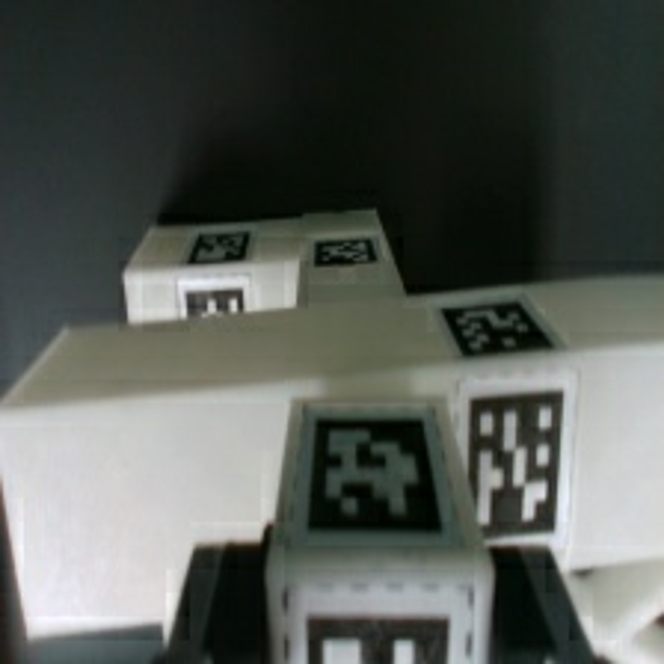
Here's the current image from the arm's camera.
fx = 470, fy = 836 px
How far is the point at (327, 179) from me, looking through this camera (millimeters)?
189
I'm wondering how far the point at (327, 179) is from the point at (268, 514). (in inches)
4.1
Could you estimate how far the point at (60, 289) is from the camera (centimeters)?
19.3
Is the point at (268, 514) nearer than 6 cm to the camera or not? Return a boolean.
false
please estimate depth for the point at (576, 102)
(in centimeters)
18.6
